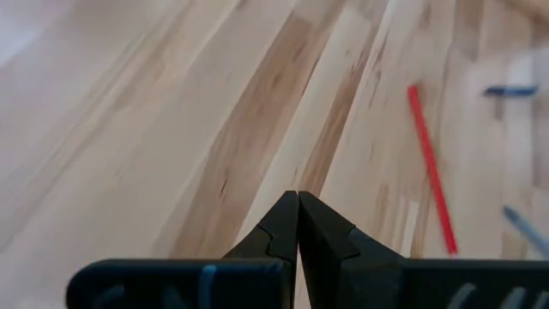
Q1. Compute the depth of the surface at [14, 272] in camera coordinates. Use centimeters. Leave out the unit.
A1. 14.3

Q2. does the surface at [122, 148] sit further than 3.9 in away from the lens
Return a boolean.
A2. True

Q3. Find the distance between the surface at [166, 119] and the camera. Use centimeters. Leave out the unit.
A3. 19.2

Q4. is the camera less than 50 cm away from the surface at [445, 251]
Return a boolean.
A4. True

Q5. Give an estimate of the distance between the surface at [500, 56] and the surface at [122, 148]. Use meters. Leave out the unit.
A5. 0.441

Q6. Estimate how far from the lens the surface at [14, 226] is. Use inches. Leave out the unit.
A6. 5.8

